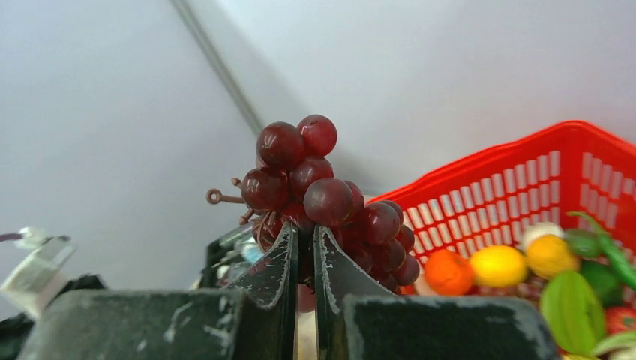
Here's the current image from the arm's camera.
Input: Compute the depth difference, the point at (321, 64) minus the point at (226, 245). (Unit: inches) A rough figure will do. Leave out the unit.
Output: -7
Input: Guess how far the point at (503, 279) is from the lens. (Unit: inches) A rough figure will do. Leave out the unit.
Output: 18
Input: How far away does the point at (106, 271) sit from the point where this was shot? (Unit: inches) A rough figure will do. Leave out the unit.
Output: 32
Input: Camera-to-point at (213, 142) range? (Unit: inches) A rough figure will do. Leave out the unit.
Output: 37
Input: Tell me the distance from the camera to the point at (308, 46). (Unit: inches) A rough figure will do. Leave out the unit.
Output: 27
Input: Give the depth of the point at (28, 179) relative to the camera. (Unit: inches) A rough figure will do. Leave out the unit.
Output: 27
